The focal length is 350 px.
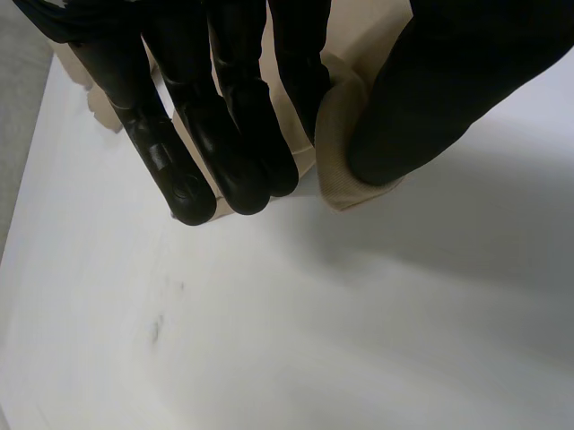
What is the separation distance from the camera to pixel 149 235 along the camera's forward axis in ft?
1.120

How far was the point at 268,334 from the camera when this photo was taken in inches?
9.07

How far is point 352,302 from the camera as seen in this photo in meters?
0.198

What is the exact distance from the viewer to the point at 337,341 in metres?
0.199

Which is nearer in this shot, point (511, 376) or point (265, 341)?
point (511, 376)

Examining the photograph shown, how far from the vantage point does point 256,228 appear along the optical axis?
0.252 metres

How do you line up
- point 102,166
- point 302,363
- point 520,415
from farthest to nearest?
1. point 102,166
2. point 302,363
3. point 520,415

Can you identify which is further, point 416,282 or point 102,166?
point 102,166

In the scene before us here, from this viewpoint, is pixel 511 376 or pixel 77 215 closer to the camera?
pixel 511 376

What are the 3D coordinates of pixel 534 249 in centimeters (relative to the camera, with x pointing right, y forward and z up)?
(10.6, 15.0, -1.4)

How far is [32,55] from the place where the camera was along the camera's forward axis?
65.9cm

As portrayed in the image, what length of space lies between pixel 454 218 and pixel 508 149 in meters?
0.039

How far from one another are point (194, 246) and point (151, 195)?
9.3 cm

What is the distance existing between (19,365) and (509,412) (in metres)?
0.612

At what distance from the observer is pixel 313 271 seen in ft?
0.711

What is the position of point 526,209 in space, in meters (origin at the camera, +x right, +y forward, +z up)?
(0.105, 0.154, 0.004)

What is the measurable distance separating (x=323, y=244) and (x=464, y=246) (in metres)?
0.079

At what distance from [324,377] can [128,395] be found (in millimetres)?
216

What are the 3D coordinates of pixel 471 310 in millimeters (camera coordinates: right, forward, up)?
(84, 161, -43)

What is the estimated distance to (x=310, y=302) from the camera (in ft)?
0.702

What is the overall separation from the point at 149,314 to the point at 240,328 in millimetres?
118

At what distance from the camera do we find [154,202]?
344 millimetres

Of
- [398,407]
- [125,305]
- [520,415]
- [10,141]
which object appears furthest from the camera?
[10,141]
